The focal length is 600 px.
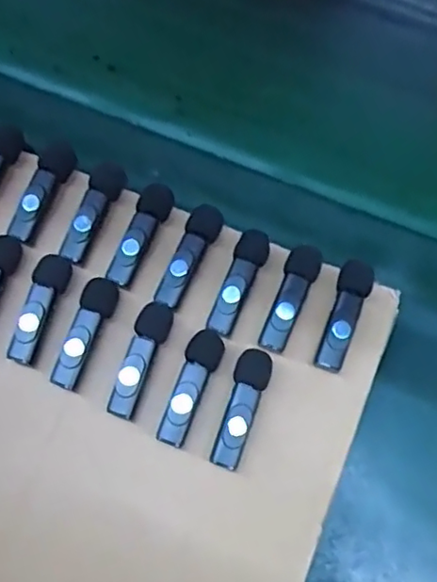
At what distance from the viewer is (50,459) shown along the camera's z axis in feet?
1.059

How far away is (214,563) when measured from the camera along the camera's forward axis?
0.995 feet

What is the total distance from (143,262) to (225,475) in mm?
128

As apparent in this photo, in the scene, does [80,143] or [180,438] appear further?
[80,143]

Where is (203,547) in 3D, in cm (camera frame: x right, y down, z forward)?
(-0.8, 13.6, 30.6)

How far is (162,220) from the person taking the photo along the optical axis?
1.183 feet

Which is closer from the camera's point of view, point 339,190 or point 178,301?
point 178,301

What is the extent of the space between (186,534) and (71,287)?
0.507ft

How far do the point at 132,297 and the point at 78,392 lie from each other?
6.2 cm

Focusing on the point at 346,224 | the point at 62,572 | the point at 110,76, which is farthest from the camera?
the point at 110,76

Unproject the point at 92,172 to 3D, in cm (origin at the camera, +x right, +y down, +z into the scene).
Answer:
(-7.7, -7.2, 37.5)

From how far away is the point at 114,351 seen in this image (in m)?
0.334

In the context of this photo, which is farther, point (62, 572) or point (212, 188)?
point (212, 188)

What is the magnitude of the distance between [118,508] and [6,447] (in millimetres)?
72

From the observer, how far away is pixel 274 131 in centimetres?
42.4

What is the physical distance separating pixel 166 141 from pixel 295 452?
9.07 inches

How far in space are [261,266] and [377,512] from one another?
156 millimetres

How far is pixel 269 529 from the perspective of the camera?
304 millimetres

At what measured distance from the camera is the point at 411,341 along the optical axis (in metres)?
0.358

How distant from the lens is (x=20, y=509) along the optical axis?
0.316 m

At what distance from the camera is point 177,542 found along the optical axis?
1.009 feet

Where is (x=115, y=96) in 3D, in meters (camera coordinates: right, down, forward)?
(-0.074, -0.138, 0.442)

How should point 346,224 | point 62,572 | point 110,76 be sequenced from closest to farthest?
point 62,572
point 346,224
point 110,76
